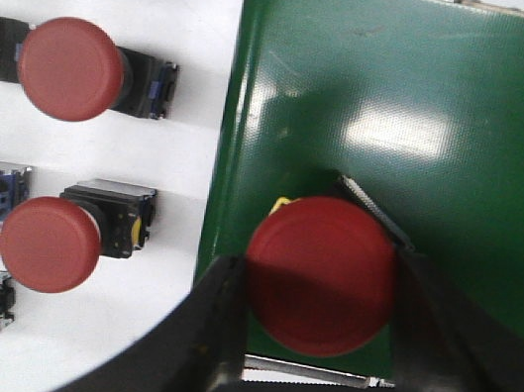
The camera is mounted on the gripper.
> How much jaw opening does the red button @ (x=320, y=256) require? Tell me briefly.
Width-wise, the red button @ (x=320, y=256) comes in at 1.5 inches.
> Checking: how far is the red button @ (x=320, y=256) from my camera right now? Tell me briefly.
The distance between the lens and the red button @ (x=320, y=256) is 4.9 inches.
